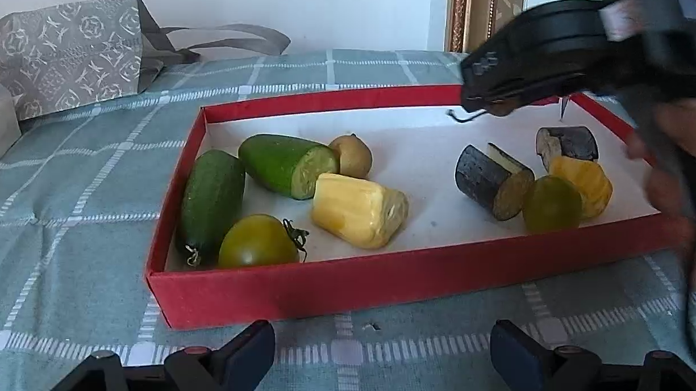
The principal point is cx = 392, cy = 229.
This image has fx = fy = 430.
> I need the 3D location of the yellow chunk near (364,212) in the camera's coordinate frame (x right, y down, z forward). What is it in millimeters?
(-9, -6, 201)
